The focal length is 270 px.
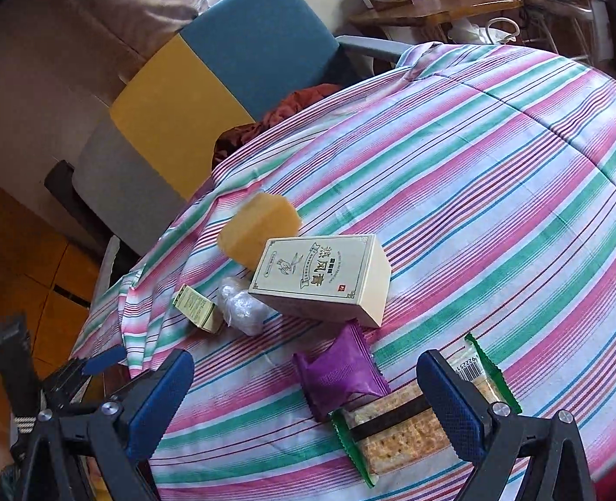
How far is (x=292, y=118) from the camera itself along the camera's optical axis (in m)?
0.390

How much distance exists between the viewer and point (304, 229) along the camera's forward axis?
284mm

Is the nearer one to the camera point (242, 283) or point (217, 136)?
point (242, 283)

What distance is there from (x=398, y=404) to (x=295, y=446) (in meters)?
0.092

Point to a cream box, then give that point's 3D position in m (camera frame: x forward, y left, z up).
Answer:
(322, 279), at (0.177, -0.010, -0.019)

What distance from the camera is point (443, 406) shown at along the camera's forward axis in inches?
3.02

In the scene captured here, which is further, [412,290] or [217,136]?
[217,136]

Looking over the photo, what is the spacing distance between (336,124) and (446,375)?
367 mm

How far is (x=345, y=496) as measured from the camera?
124 millimetres

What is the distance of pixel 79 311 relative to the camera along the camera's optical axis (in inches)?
38.71

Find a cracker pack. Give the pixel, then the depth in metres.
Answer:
(394, 432), 0.123 metres

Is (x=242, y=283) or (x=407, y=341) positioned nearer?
(x=407, y=341)

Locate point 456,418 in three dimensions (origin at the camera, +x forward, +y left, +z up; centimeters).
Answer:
(6.7, -5.0, -5.5)

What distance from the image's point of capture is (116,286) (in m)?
0.503

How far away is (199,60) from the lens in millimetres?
630

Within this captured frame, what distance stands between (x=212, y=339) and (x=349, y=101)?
40.7 cm

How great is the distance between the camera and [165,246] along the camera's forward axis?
1.292 feet

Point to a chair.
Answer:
[259,41]

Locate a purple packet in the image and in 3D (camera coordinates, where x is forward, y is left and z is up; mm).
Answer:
[339, 373], at (155, -20, -77)

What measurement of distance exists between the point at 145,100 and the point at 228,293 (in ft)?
2.739

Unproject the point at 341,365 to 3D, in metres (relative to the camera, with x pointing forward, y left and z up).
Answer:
(0.158, -0.021, -0.072)
